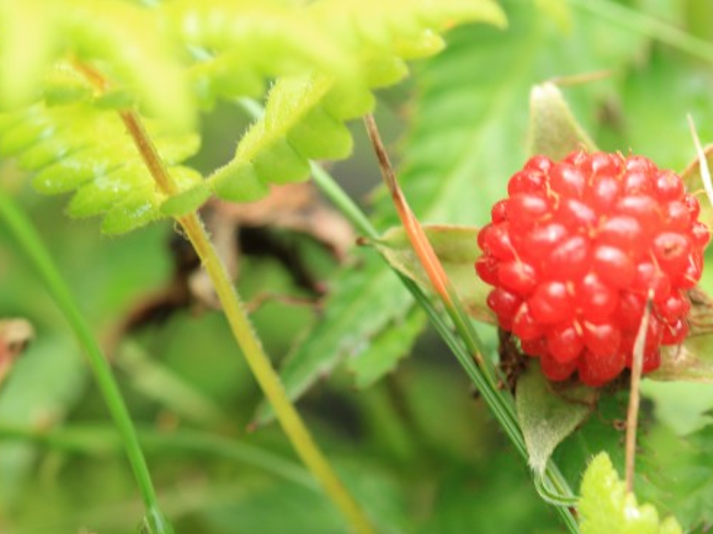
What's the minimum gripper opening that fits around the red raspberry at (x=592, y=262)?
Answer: 1.5 cm
